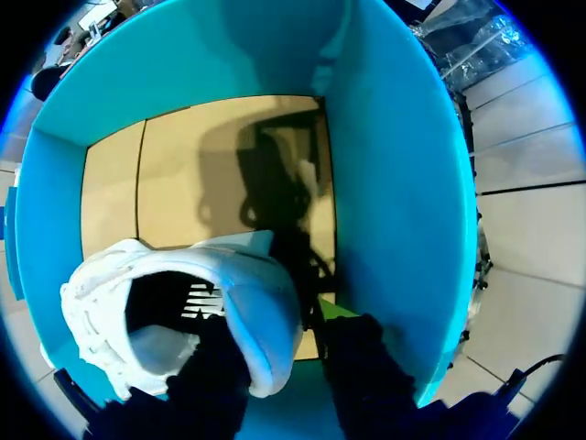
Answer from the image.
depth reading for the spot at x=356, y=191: 123 mm
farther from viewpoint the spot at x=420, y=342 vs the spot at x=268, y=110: the spot at x=268, y=110
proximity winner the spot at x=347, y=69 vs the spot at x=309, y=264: the spot at x=347, y=69
